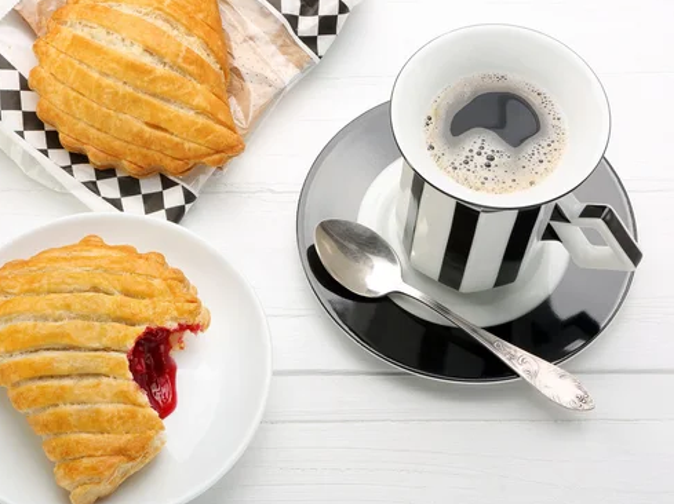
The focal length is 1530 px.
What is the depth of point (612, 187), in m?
0.733
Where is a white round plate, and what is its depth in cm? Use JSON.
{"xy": [189, 428], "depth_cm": 70.9}
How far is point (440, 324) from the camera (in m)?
0.712
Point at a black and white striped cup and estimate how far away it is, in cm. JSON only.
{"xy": [514, 218], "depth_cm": 65.7}
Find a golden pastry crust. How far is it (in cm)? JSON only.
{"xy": [80, 351], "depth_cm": 68.0}
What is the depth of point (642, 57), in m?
0.794
